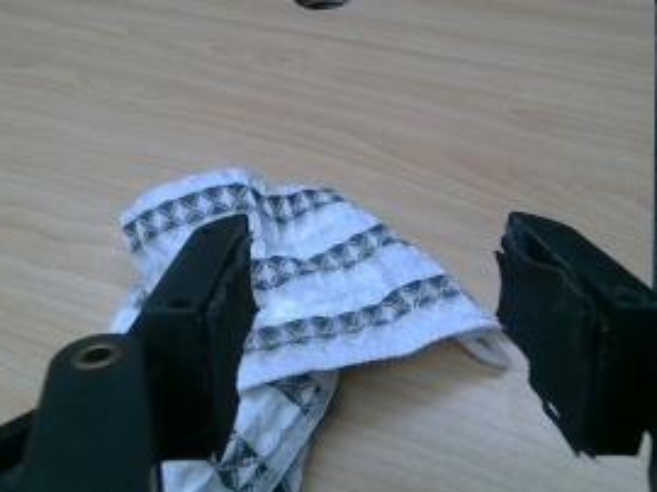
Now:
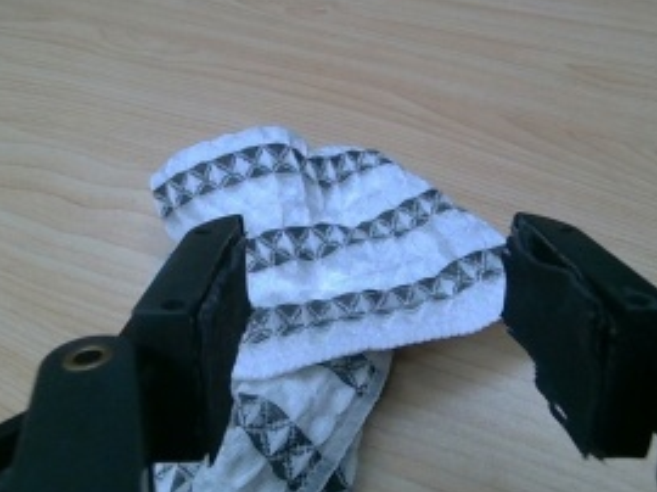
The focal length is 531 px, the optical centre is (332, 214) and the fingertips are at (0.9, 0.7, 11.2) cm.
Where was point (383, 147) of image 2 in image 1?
[337, 186]
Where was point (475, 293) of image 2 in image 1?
[412, 319]
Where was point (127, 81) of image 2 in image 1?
[104, 124]
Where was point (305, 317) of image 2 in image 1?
[256, 342]
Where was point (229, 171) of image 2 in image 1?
[193, 209]
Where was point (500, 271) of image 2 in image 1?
[434, 298]
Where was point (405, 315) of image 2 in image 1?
[347, 339]
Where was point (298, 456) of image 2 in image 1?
[244, 468]
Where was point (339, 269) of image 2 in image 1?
[291, 298]
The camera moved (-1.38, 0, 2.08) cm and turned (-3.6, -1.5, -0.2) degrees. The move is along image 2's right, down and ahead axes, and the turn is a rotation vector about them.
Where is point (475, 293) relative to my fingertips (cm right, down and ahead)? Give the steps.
Match in image 1: (412, 319)
Lens distortion: small
Corrected for the turn = (412, 319) rotated by (3.6, 1.5, 0.2) degrees = (425, 285)
Disparity in x = 425 - 475 = -50 px
Pixels from centre = 425 - 332 = 93 px
Depth = (focal length * move right - pixels from centre * move ahead) / disparity = (531 * (-1.38) - 93 * 2.08) / (-50) = (-732.78 - 193.44) / (-50) = -926.22 / (-50) = 18.5 cm
Right of the camera = (x - centre x) * depth / focal length = (475 - 332) * 18.5 / 531 = 5.0 cm
Down from the camera = (y - centre y) * depth / focal length = (293 - 214) * 18.5 / 531 = 2.8 cm
Offset = (right, down, depth) - fingertips = (5.0, 2.8, 18.5) - (0.9, 0.7, 11.2) = (4.1, 2.1, 7.3) cm
If I closed now, would that point be between the fingertips? no
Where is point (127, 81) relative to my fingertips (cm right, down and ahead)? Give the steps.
Match in image 1: (104, 124)
Lens distortion: small
Corrected for the turn = (104, 124) rotated by (3.6, 1.5, 0.2) degrees = (118, 90)
Disparity in x = 118 - 127 = -9 px, too small to triangulate
Depth by eye: about 31.3 cm
Right of the camera = (x - centre x) * depth / focal length = (127 - 332) * 31.3 / 531 = -12.1 cm
Down from the camera = (y - centre y) * depth / focal length = (81 - 214) * 31.3 / 531 = -7.8 cm
Offset = (right, down, depth) - fingertips = (-12.1, -7.8, 31.3) - (0.9, 0.7, 11.2) = (-13.0, -8.5, 20.1) cm
If I closed now, would that point be between the fingertips? no
